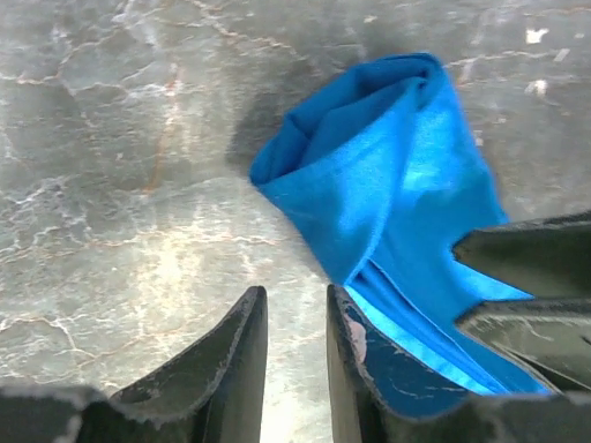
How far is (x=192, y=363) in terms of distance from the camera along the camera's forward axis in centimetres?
8.8

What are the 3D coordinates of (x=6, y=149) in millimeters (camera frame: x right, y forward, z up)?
(-82, 142, 20)

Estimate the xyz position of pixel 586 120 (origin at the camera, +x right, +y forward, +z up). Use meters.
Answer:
(0.153, 0.260, 0.053)

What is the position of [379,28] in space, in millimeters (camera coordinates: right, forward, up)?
(31, 184, 71)

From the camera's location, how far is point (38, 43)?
0.14 m

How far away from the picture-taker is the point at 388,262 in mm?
204

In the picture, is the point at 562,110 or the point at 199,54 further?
the point at 562,110

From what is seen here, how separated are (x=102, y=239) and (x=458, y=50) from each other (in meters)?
0.16

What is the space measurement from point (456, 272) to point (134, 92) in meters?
0.15

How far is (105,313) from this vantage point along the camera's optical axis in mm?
173

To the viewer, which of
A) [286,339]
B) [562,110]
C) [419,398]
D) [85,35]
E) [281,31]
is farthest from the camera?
[562,110]

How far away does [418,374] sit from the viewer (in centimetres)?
8.2

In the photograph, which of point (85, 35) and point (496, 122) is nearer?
point (85, 35)

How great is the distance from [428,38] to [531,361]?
0.410ft

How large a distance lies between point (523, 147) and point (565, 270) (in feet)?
0.29

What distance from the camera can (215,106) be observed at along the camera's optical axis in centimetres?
16.6

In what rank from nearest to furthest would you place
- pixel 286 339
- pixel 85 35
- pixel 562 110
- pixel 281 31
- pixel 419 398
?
pixel 419 398 < pixel 85 35 < pixel 281 31 < pixel 286 339 < pixel 562 110

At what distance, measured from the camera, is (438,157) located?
19.4 cm

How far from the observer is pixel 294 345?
22.0 centimetres

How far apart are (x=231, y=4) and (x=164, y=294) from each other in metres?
0.10

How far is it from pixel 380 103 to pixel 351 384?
0.11 metres

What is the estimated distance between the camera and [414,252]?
210mm

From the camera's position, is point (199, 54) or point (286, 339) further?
point (286, 339)
